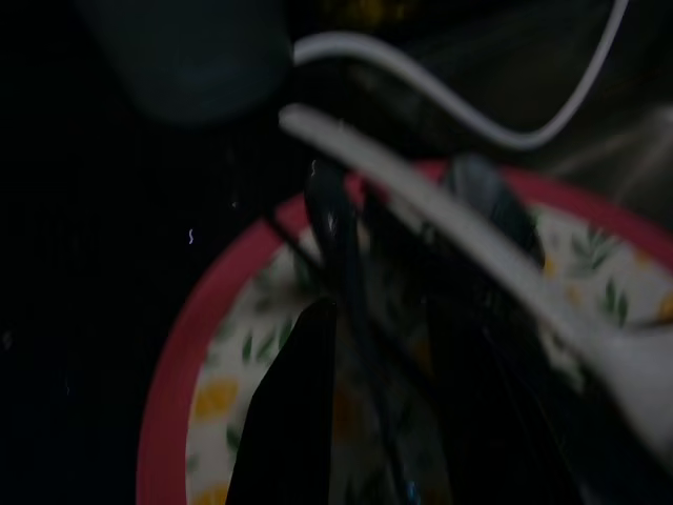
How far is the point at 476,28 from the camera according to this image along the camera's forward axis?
1.145 ft

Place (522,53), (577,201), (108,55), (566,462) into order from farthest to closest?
(522,53), (108,55), (577,201), (566,462)

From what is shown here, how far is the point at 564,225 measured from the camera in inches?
7.48

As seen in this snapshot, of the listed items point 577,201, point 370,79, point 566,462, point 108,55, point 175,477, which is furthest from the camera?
point 370,79

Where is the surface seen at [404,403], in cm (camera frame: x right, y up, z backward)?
(2.2, -5.3, -14.7)

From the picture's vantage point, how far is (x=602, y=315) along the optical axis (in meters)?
0.169

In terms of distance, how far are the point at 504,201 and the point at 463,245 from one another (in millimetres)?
33

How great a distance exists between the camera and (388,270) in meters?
0.179

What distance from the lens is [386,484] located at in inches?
5.36

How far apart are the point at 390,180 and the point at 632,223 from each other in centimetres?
10.5

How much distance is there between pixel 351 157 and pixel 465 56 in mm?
208

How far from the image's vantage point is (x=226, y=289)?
0.569 ft

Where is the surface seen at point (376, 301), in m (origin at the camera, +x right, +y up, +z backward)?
(0.014, -0.021, -0.173)

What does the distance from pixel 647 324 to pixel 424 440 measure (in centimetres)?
9.8

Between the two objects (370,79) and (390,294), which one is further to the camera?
(370,79)

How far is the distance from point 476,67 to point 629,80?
0.839 feet

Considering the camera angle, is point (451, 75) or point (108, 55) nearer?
point (108, 55)

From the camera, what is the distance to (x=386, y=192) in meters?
0.192

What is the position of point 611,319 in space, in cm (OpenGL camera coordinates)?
(10.6, -2.8, -16.8)

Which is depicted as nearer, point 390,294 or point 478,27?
point 390,294

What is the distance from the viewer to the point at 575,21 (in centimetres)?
38.8

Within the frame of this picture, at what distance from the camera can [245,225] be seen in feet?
0.694

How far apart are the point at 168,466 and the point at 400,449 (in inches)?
2.96
